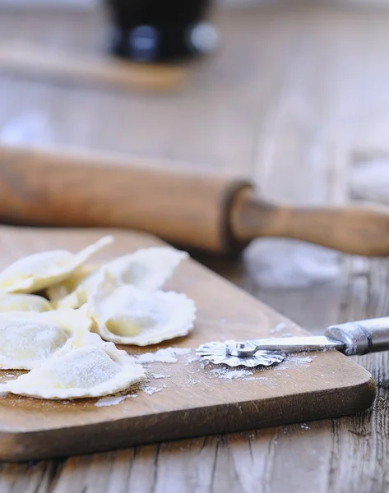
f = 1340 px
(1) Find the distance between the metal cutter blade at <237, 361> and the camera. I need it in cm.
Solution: 61 centimeters
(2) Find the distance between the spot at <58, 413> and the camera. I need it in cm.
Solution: 57 centimeters
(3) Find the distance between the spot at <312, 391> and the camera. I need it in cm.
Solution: 59 centimeters
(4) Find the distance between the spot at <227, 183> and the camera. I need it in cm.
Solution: 83 centimeters
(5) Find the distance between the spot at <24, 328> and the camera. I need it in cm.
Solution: 61 centimeters
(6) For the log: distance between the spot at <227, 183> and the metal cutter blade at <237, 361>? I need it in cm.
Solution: 24 centimeters
